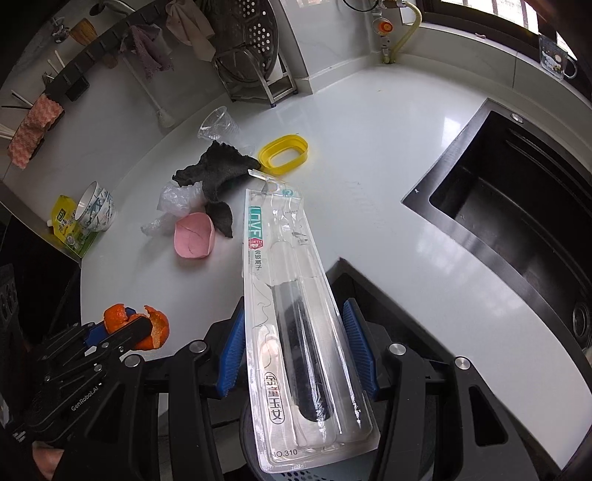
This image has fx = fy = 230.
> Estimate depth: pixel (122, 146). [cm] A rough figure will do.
Somewhere near 43 cm.
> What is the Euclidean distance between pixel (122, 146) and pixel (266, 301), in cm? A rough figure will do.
I get 64 cm.
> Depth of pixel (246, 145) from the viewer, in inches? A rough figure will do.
15 in, roughly.
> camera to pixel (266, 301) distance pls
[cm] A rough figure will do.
Around 11 cm.
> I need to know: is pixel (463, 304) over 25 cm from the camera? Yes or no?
No
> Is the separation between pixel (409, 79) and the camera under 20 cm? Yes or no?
No
